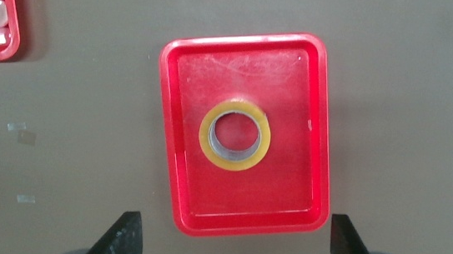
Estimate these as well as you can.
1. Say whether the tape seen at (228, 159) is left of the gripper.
Yes.
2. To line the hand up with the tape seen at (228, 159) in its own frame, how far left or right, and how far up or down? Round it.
Left: 0.04 meters; down: 0.07 meters.
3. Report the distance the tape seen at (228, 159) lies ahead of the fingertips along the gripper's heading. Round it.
About 0.35 meters.
